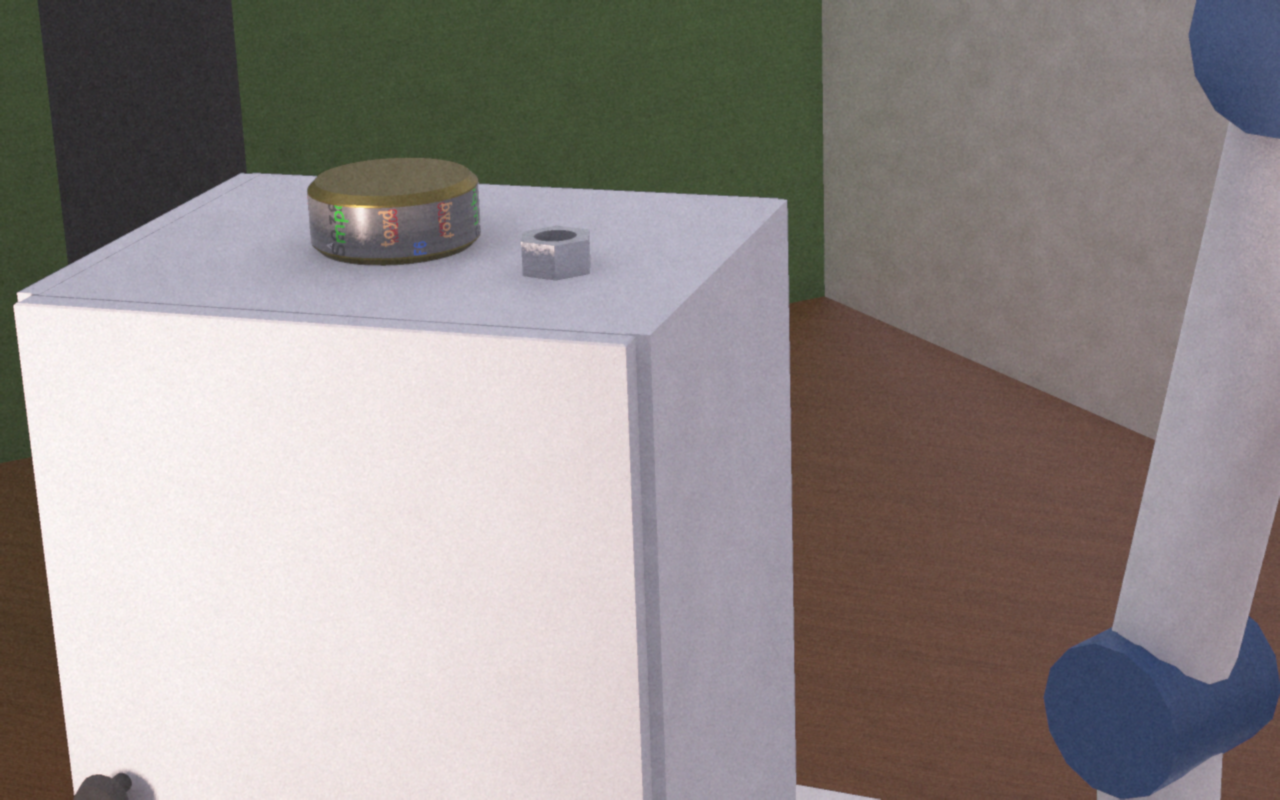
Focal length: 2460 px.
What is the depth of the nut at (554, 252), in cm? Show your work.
Actual span ~ 3.2 cm
Opposite edges: (522, 254), (589, 251)
Span in pixels = sqrt((589 - 522)**2 + (254 - 251)**2) = 67 px
Distance from the camera = focal length * actual span / span in pixels = 2460 * 3.2 / 67 = 117.5 cm
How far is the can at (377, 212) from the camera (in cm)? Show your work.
Actual span ~ 8.3 cm
Opposite edges: (309, 217), (479, 206)
Span in pixels = sqrt((479 - 309)**2 + (217 - 206)**2) = 170 px
Distance from the camera = focal length * actual span / span in pixels = 2460 * 8.3 / 170 = 120.1 cm
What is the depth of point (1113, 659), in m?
1.393
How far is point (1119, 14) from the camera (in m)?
4.543
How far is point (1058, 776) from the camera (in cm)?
344.3
